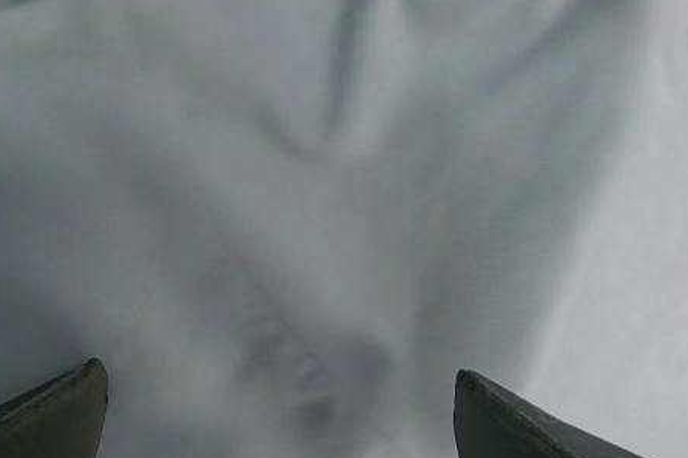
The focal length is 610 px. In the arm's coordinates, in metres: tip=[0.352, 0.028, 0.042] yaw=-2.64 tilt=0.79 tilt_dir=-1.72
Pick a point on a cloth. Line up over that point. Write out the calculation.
Cloth: at (298, 178)
Going straight down, the gripper lands at: (225, 343)
Gap right in the picture: about 0.022 m
Gap up in the picture: about 0.047 m
Picture right, in the arm's axes = (cos(yaw), sin(yaw)) = (cos(-2.64), sin(-2.64)) = (-0.877, -0.481)
Picture up, in the arm's axes = (-sin(yaw), cos(yaw)) = (0.481, -0.877)
Move = gap right * picture right + gap up * picture up = 0.022 * (-0.877, -0.481) + 0.047 * (0.481, -0.877) = (0.003, -0.052) m
Goal = tip + move = (0.352, 0.028) + (0.003, -0.052) = (0.355, -0.024) m
Length of the move = sqrt(0.003^2 + (-0.052)^2) = 0.052 m
Lined up before the move (within 0.02 m)? 0.052 >= 0.02, so no
